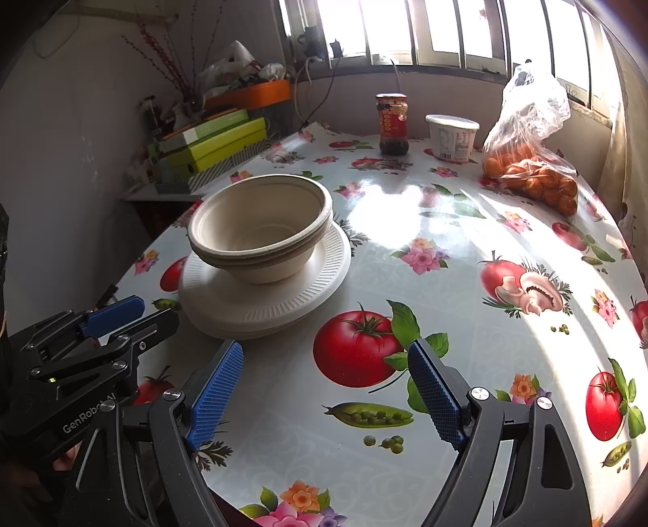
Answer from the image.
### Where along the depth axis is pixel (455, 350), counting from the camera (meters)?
0.165 m.

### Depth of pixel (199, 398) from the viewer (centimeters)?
6.9 cm.

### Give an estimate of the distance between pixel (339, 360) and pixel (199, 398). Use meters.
0.123 m.

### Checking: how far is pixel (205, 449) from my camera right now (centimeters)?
13.2 cm.

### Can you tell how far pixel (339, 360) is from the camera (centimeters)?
17.7 cm.

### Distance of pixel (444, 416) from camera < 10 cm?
Yep.

